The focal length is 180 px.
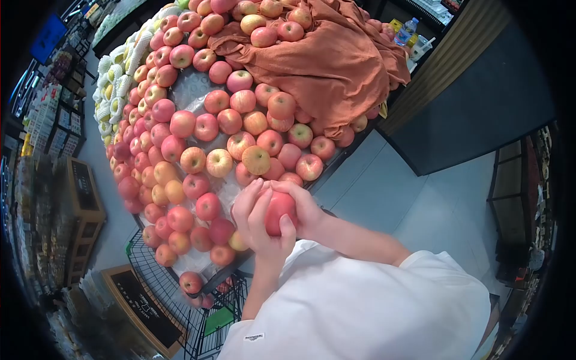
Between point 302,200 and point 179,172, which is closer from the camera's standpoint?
point 302,200

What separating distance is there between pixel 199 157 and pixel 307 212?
338mm

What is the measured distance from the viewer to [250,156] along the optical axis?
0.458 m

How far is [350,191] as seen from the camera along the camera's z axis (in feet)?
4.550

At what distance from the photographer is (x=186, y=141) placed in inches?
20.26

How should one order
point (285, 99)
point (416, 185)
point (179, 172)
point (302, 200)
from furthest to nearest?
point (416, 185), point (179, 172), point (285, 99), point (302, 200)

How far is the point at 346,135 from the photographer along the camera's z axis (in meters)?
0.523

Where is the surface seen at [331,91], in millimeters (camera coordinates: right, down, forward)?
(143, -252, 473)

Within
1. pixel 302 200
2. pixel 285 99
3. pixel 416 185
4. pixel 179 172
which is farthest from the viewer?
pixel 416 185

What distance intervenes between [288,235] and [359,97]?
460 millimetres

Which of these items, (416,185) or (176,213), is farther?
(416,185)

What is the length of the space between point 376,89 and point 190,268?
0.847 meters

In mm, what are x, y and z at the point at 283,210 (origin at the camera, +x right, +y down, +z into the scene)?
(3, 46, 271)

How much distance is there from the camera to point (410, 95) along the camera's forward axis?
3.015 feet

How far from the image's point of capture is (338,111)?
49.6 cm

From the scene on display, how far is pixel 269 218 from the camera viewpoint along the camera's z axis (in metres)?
0.266

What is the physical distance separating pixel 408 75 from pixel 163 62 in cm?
99.8

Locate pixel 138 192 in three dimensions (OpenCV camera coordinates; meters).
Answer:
(-0.502, 0.048, 0.498)

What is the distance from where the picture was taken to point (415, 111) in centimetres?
99.0

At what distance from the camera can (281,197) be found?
28.0 centimetres

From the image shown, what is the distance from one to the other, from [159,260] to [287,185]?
1.653 feet

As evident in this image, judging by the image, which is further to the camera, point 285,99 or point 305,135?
point 305,135

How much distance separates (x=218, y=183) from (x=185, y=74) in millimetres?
375
